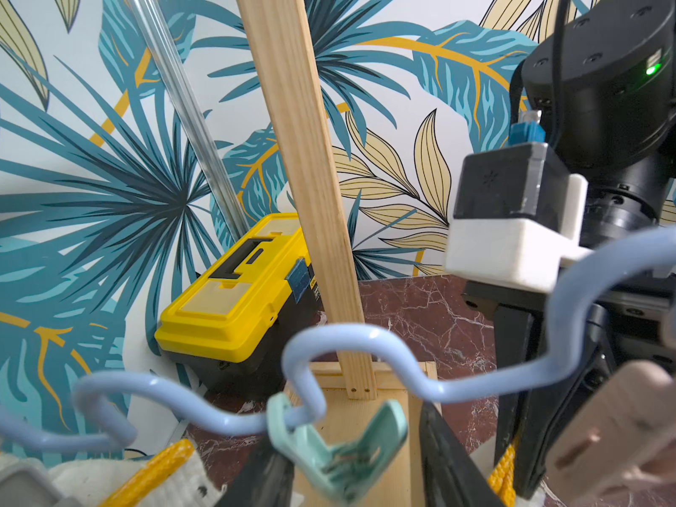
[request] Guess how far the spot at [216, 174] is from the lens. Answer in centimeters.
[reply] 67.3
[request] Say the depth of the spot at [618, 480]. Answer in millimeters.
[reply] 90
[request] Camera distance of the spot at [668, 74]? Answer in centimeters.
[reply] 12.1
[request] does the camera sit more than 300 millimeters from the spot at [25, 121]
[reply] Yes.
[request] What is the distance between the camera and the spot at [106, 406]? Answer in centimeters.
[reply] 9.0
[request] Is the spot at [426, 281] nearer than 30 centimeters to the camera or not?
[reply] No.
